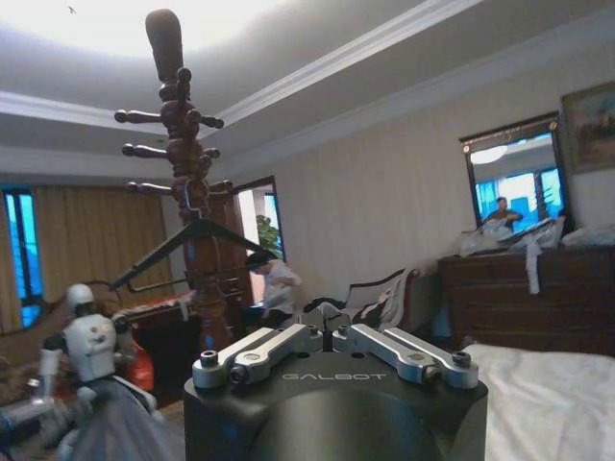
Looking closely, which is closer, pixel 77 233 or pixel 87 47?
pixel 87 47

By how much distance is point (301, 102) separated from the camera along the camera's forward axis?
143.65 inches

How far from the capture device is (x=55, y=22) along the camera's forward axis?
2.14 meters

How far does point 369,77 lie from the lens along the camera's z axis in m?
3.29

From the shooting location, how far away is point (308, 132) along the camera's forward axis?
14.670 ft

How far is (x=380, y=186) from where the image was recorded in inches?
154.47

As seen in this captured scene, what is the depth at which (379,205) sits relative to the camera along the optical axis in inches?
155.35

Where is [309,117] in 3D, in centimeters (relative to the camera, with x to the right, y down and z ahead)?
(7.3, -125.0, 407.8)

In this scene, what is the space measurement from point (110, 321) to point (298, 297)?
257.1 centimetres

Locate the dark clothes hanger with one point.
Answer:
[197,229]

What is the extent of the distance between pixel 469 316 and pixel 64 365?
114.97 inches

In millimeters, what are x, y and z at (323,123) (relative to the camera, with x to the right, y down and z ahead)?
(231, -1251, 4297)

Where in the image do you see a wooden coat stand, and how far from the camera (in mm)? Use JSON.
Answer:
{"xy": [184, 144], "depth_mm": 904}

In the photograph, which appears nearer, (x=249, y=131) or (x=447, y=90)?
(x=447, y=90)

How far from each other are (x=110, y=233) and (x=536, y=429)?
16.671 feet

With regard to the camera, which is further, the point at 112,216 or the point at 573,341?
the point at 112,216

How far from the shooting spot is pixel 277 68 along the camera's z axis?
3184 mm

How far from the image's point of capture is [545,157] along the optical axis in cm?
294.8

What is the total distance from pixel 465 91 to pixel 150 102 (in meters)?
2.77
